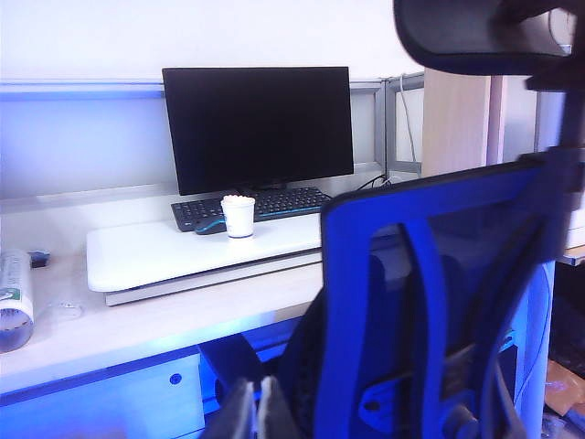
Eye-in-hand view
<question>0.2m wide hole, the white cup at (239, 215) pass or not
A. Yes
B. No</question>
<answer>A</answer>
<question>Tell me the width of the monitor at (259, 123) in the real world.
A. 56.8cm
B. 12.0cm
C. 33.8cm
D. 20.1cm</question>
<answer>C</answer>
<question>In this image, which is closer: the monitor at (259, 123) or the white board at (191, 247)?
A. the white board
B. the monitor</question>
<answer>A</answer>
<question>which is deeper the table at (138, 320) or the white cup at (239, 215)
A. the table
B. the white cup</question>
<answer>B</answer>
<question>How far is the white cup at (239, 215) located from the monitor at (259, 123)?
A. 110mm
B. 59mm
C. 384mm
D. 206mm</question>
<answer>C</answer>
